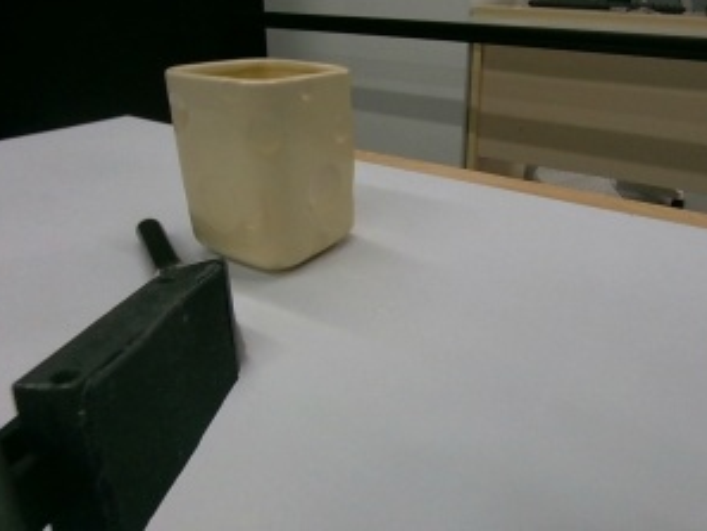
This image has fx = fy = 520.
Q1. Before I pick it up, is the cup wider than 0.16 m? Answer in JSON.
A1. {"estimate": false}

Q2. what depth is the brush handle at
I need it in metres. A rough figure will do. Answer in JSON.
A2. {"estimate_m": 0.30}

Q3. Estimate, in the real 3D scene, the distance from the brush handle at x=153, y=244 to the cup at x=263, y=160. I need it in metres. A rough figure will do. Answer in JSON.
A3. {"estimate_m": 0.10}

